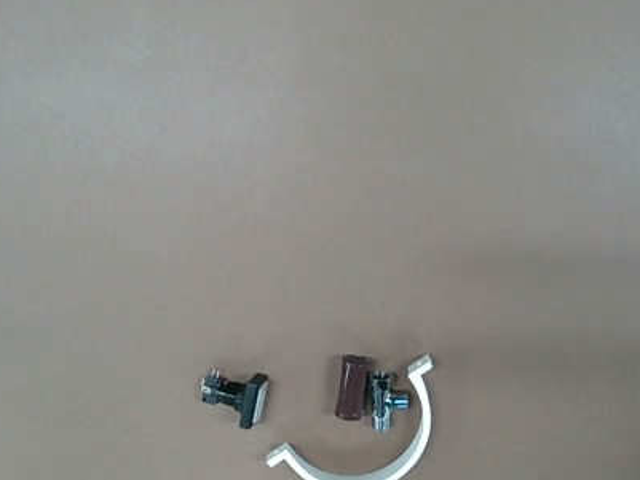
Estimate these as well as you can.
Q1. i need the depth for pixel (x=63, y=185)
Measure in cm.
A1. 61.8

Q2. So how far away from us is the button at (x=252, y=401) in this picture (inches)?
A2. 24.0

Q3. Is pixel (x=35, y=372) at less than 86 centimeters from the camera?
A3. Yes.

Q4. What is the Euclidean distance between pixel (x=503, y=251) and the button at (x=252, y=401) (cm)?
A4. 29.0

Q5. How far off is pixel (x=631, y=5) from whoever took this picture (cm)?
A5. 57.5

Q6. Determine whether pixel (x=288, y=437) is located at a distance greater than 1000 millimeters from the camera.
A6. No.

